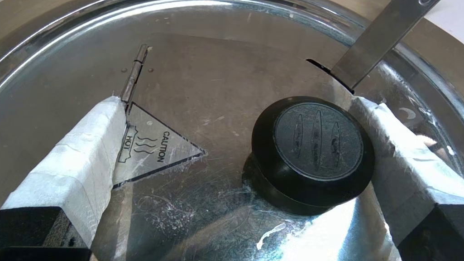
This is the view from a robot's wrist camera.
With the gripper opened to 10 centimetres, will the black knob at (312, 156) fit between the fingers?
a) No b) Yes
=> b
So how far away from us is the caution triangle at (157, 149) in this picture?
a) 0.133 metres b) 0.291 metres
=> a
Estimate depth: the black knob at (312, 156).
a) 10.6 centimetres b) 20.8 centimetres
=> a
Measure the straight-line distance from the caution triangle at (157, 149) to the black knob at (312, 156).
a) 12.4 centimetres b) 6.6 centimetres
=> b
